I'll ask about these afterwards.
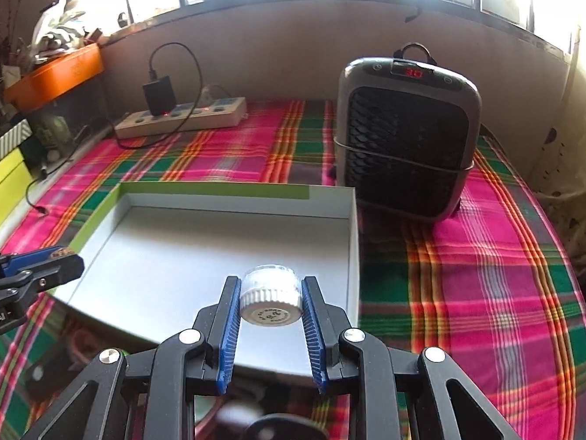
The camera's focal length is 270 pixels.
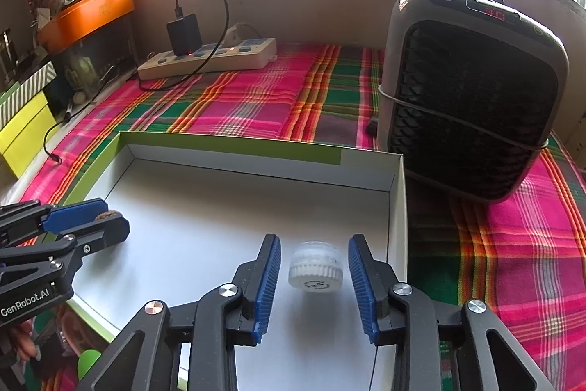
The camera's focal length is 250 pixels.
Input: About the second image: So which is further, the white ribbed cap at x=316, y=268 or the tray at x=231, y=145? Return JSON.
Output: {"value": "tray"}
